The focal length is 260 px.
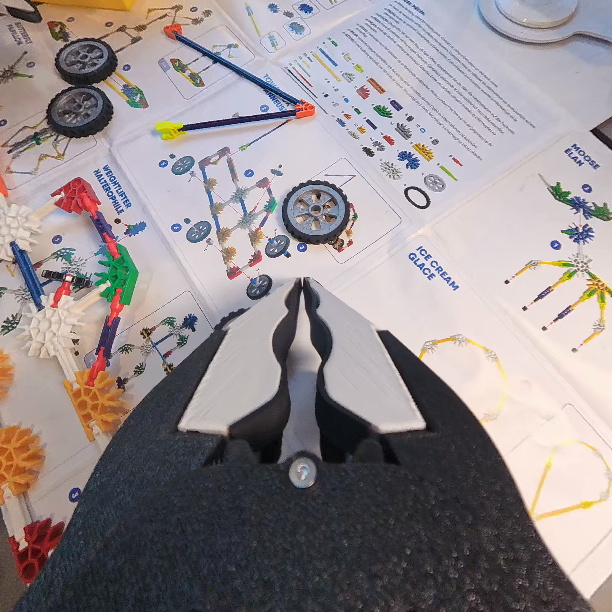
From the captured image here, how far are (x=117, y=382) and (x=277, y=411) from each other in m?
0.133

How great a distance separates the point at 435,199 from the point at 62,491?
0.280 metres

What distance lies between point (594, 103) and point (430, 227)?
0.541ft

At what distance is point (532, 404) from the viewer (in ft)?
0.462

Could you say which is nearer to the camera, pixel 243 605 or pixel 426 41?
pixel 243 605

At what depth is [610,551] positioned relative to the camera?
0.403 feet

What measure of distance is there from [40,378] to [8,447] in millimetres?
36

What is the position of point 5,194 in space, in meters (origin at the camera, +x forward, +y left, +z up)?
(0.180, 0.210, 0.078)

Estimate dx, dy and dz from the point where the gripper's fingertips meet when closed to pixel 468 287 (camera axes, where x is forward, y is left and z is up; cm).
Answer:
(0.7, -10.1, -0.3)

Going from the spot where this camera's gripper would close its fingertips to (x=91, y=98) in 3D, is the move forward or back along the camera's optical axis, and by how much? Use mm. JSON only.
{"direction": "forward", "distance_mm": 45}

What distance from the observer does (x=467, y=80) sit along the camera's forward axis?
0.199 metres

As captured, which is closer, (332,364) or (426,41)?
(332,364)

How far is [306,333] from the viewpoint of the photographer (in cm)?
15.6

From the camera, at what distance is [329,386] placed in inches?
2.92

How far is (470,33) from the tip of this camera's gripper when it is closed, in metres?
0.256

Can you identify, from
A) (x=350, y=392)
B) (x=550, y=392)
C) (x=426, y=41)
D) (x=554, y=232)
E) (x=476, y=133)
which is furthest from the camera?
(x=426, y=41)

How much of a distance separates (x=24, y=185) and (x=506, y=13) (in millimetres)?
394

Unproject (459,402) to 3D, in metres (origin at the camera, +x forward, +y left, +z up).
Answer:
(0.070, -0.042, -0.026)

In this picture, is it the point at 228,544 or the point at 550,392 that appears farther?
the point at 550,392

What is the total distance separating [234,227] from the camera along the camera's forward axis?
0.176 meters

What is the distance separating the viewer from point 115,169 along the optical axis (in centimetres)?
18.9

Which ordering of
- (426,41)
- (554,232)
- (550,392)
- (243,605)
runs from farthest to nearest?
(426,41) > (554,232) > (550,392) > (243,605)

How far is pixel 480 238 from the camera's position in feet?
0.548

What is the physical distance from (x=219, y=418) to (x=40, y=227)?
0.214 meters

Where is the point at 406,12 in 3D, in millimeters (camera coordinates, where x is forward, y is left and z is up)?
(218, -85, 249)

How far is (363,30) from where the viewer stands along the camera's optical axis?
0.216m

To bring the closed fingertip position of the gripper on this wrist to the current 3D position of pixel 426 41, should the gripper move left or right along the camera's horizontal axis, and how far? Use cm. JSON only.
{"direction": "right", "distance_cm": 9.9}
